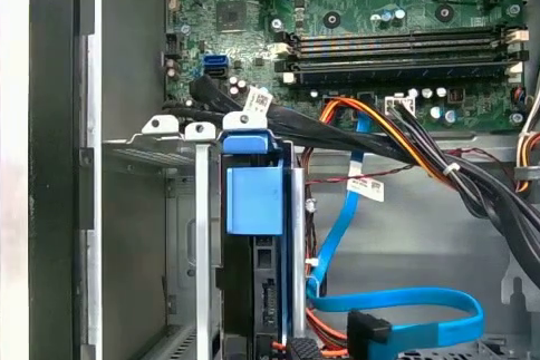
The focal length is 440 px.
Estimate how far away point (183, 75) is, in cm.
32.3
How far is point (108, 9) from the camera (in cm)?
22.7
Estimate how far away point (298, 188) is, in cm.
18.2
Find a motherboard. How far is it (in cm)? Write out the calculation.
Position in the image: (312, 9)
Edge pixels: (167, 23), (522, 23)
Span in the image = 522 - 167 = 355 px
Actual span ≈ 24.4 cm
Depth = focal length * actual span / span in the image = 440 * 24.4 / 355 = 30.2 cm
